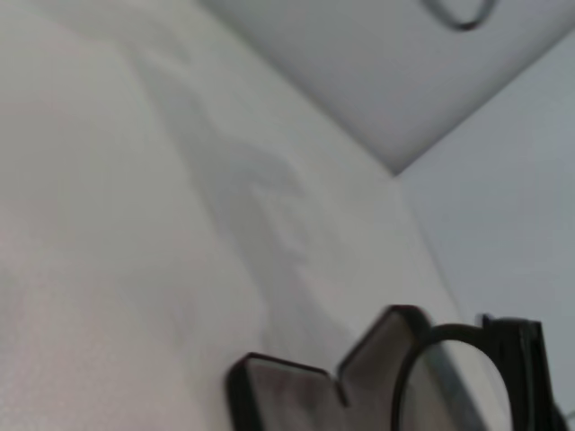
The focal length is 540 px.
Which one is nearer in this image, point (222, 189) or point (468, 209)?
point (222, 189)

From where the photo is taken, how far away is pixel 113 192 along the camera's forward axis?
244mm

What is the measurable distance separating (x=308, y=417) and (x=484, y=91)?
0.53 m

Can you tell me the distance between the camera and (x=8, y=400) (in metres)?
0.15

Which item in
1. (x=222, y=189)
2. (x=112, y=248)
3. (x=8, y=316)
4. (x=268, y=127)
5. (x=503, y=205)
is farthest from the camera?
(x=503, y=205)

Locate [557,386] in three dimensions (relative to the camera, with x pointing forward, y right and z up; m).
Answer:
(0.460, 0.221, -0.142)

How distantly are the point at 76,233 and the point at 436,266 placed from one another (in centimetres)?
44.2

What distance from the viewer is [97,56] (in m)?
0.30

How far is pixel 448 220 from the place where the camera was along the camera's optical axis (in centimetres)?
62.1

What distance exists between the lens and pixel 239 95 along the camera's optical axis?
437mm

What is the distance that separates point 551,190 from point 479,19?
19.6 centimetres

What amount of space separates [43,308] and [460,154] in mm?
558

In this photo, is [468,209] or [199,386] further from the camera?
[468,209]

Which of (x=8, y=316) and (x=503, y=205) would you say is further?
(x=503, y=205)

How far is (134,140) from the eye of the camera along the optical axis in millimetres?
280

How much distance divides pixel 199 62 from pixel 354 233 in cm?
18.3

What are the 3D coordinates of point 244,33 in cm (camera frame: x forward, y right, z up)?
(52.8, -4.7, 17.7)

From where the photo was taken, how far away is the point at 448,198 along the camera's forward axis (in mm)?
635

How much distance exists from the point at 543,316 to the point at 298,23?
0.36 meters

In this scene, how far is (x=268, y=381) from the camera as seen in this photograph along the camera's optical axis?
0.23 metres

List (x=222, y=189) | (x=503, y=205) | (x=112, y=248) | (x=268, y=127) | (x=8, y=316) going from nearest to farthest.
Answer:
(x=8, y=316)
(x=112, y=248)
(x=222, y=189)
(x=268, y=127)
(x=503, y=205)

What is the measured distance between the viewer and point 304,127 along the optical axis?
522 millimetres

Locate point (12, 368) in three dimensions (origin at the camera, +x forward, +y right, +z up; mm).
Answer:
(161, -82, -44)
